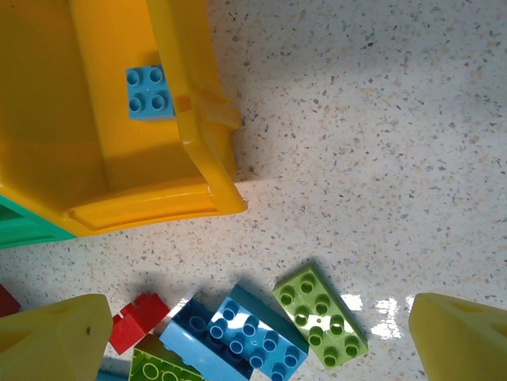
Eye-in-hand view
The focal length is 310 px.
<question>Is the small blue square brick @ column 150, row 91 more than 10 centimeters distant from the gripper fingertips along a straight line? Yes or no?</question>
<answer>yes</answer>
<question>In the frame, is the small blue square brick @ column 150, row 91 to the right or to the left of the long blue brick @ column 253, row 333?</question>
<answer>left</answer>
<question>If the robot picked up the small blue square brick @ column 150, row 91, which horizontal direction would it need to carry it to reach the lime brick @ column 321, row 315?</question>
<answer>right</answer>
